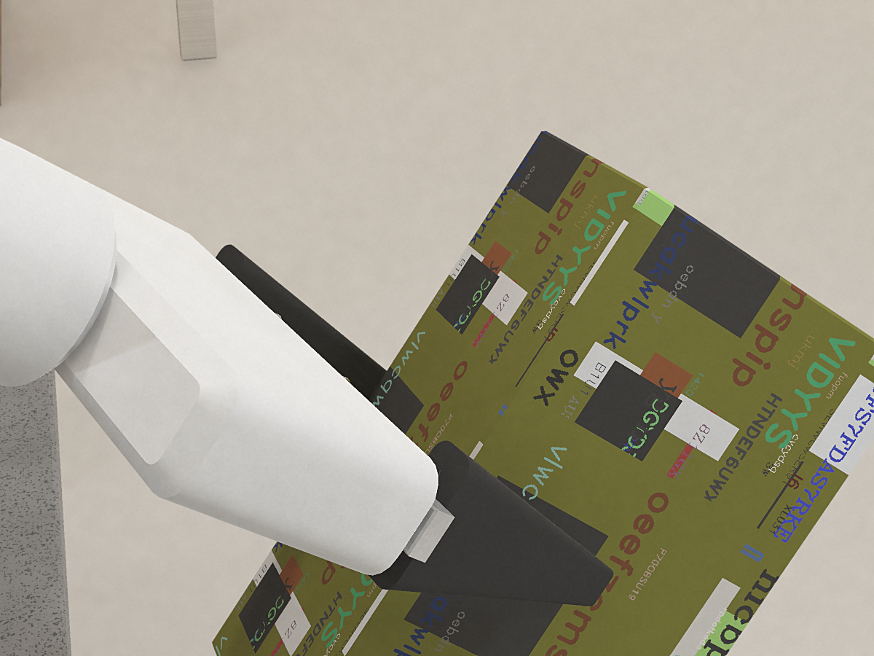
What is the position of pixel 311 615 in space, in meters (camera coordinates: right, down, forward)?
(-0.032, 0.073, 0.441)

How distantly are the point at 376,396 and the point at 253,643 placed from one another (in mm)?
74

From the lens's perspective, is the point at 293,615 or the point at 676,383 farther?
the point at 293,615

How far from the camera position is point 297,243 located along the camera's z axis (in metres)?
2.555

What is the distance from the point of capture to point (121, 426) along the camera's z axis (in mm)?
322

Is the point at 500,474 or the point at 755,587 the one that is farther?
the point at 755,587

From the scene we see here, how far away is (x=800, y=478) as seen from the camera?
0.442 meters

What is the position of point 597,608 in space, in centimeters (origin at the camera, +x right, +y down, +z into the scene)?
(4.0, 7.1, 43.5)

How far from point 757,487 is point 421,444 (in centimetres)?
8.6

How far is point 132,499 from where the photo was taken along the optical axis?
191.5 cm

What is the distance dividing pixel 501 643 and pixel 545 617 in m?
0.013

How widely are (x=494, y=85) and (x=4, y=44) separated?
1024 mm

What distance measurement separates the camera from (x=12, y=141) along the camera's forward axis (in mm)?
2966

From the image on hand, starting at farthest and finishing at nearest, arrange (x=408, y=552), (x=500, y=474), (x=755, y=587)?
(x=755, y=587)
(x=500, y=474)
(x=408, y=552)

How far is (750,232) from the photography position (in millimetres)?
2567

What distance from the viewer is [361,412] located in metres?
0.350

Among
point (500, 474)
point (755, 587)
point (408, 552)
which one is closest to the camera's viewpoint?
point (408, 552)

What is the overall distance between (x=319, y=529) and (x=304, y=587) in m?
0.126

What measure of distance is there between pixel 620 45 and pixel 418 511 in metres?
3.157

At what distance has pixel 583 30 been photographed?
3.515 metres

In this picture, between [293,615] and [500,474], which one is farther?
[293,615]

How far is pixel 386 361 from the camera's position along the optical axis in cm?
220.8

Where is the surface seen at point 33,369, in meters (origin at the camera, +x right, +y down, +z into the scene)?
(-0.079, 0.008, 0.339)
